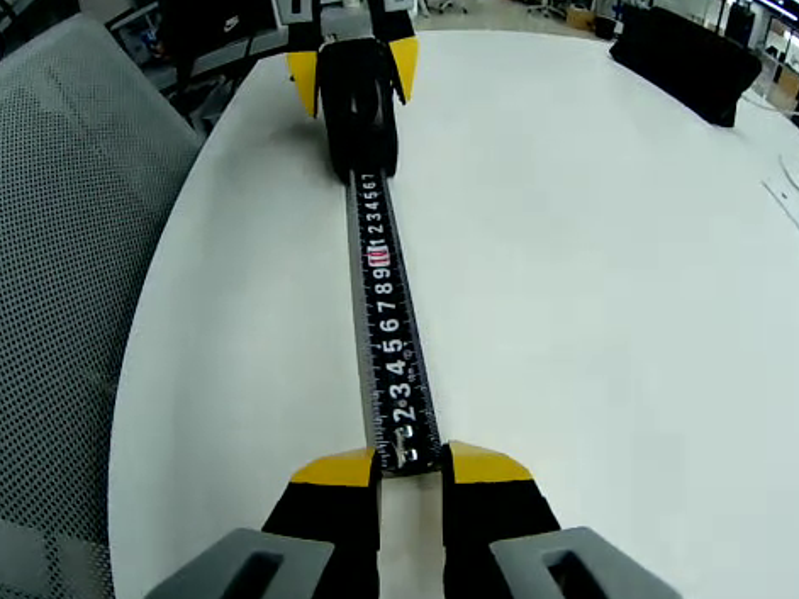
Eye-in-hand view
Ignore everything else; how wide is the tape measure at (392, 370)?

Maybe 2.6 cm.

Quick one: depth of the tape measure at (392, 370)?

Around 13.8 cm.

